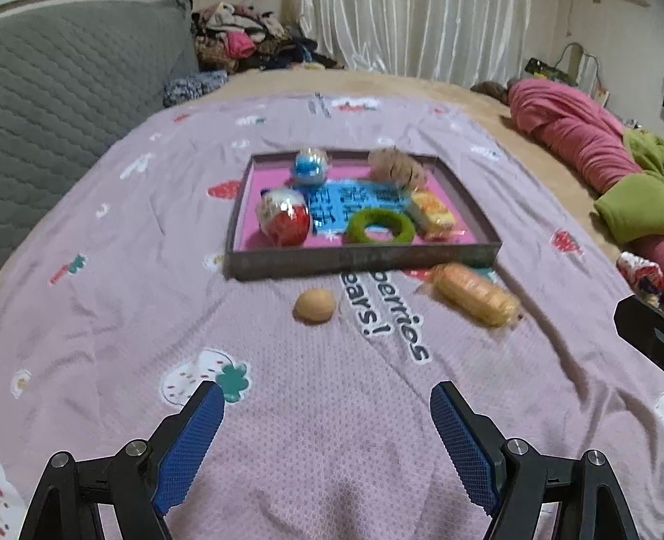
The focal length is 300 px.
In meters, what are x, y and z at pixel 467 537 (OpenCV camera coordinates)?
(0.089, 0.168, 0.121)

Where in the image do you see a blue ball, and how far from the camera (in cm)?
(310,165), 39.1 cm

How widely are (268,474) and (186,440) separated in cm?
11.6

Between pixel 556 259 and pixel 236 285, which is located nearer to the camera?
pixel 236 285

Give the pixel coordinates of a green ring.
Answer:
(380, 226)

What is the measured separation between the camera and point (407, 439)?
179 millimetres

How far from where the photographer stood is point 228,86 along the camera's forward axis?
1094 mm

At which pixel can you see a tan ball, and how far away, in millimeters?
(314, 304), 258 millimeters

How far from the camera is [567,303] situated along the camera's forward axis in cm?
27.4

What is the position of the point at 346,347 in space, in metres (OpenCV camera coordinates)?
(0.012, 0.063, 0.242)

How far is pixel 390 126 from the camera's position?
2.001ft

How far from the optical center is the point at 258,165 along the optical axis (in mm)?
446

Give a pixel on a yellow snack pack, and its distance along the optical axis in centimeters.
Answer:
[432,209], 34.8 centimeters

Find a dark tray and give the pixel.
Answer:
[359,259]

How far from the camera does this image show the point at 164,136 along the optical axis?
0.573 metres

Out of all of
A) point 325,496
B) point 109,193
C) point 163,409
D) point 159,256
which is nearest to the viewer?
point 325,496

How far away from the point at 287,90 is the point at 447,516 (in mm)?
1144

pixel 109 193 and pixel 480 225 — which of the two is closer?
pixel 480 225

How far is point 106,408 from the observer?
176 millimetres

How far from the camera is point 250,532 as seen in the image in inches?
5.08

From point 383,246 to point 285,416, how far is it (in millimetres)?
185

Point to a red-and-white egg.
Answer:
(285, 214)

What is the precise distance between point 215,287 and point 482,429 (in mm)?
268
